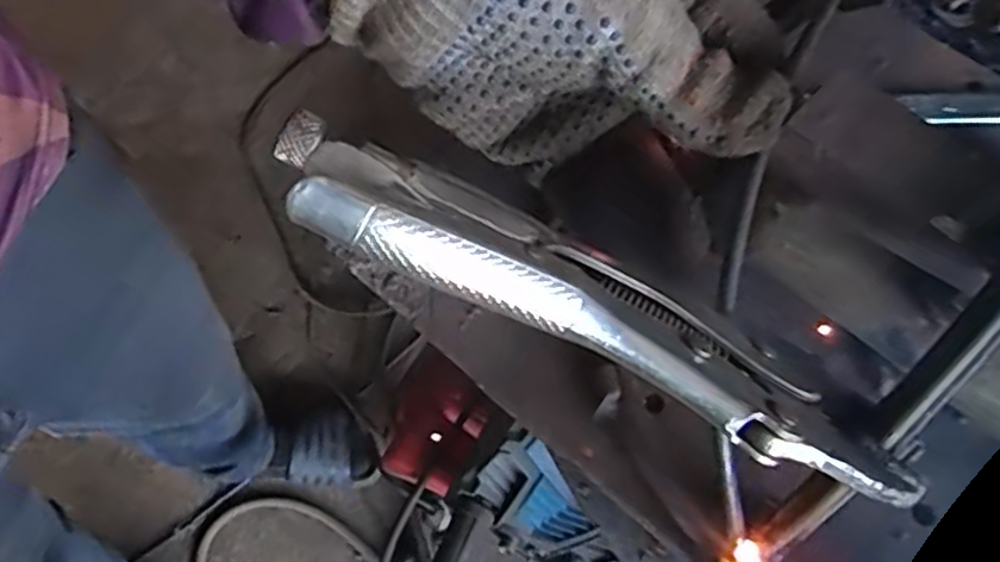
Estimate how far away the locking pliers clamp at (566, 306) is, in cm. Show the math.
Opposite edges: (273, 147), (918, 478)
Actual size ≈ 16.9 cm
Size in the image = √((918 - 273)² + (478 - 147)²) = 725 px
Focal length ≈ 780 px
Depth = focal length · actual size / size in the image = 780 · 16.9 / 725 = 18.2 cm
